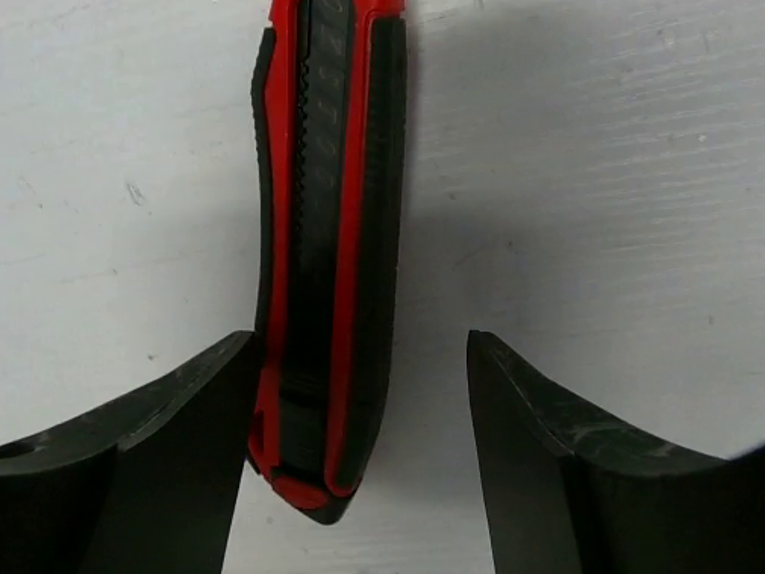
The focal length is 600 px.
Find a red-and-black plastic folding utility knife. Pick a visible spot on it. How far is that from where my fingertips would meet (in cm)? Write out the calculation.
Where the fingertips would meet: pixel (361, 345), depth ≈ 14.9 cm
Red-and-black plastic folding utility knife: pixel (330, 67), depth ≈ 11.9 cm
Forward = object depth − fingertip depth = 11.9 − 14.9 = -3.0 cm
Right of the fingertips ≈ -0.5 cm
Down from the fingertips ≈ -5.9 cm
Total distance = √(forward² + right² + down²) = √((-3.0)² + (-0.5)² + (-5.9)²) = 6.6 cm
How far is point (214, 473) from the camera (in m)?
0.111
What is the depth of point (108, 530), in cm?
7.0
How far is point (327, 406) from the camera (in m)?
0.146
